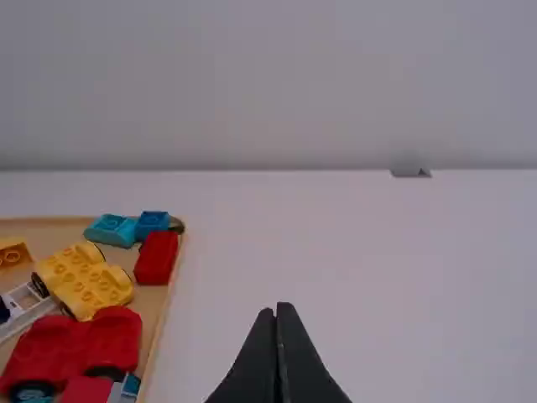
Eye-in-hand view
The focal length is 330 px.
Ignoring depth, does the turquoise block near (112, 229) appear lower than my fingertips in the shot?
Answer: no
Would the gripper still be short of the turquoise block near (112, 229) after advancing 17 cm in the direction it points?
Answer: yes
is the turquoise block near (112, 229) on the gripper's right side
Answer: no
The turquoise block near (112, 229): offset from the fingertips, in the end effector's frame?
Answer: left 19.5 cm, down 12.5 cm, forward 26.5 cm
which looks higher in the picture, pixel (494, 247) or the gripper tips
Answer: pixel (494, 247)
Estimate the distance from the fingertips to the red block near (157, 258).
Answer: 28.7 cm
